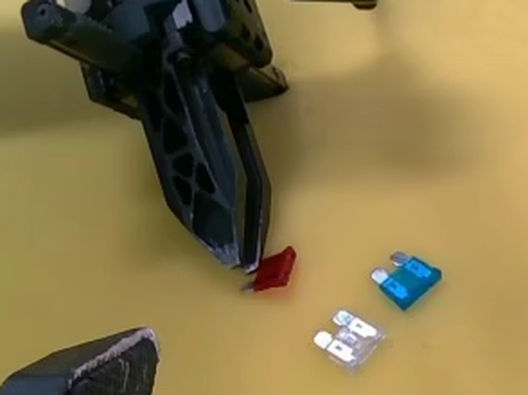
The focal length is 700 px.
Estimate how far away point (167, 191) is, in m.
0.24
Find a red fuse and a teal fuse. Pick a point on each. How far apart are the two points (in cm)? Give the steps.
Red fuse: at (273, 272), depth ~ 24.1 cm
Teal fuse: at (413, 277), depth ~ 23.1 cm
Gap across the image ~ 4.7 cm
Depth gap = 24.1 - 23.1 = 1.0 cm
Distance = sqrt(gap across the image**2 + depth gap**2) = sqrt(4.7**2 + 1.0**2) = 4.8 cm
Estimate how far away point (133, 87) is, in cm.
24.6
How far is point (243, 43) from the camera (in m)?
0.25
